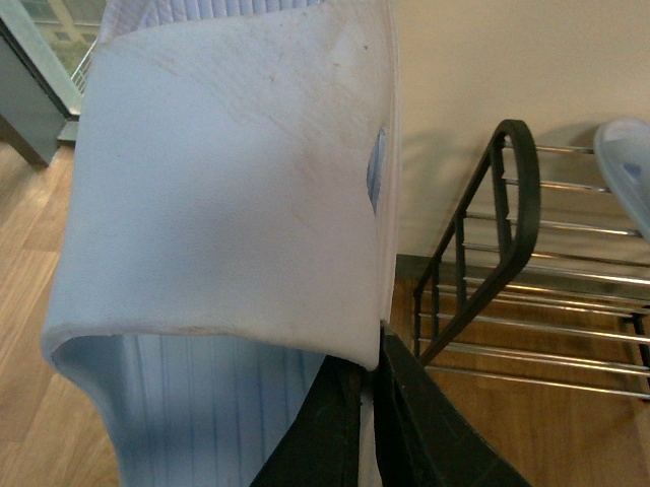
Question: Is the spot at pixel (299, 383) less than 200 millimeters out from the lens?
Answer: yes

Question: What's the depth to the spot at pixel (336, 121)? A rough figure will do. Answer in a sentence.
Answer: It's roughly 84 millimeters from the lens.

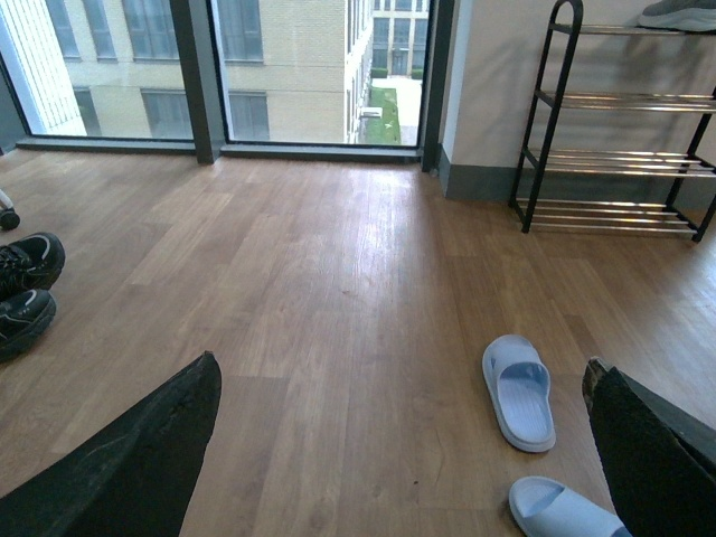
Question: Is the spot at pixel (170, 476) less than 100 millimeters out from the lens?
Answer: yes

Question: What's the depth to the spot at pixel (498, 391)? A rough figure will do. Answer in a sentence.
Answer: It's roughly 710 millimeters from the lens.

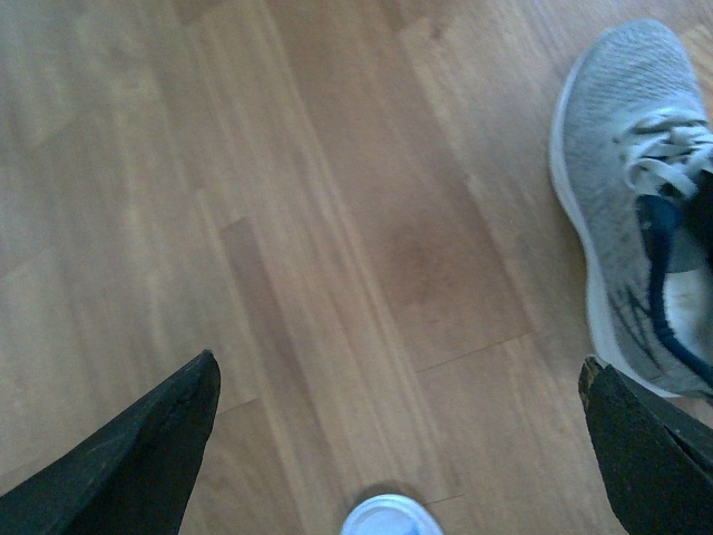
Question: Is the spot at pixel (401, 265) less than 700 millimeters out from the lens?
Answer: yes

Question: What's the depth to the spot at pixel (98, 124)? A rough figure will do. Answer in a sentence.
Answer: It's roughly 507 millimeters from the lens.

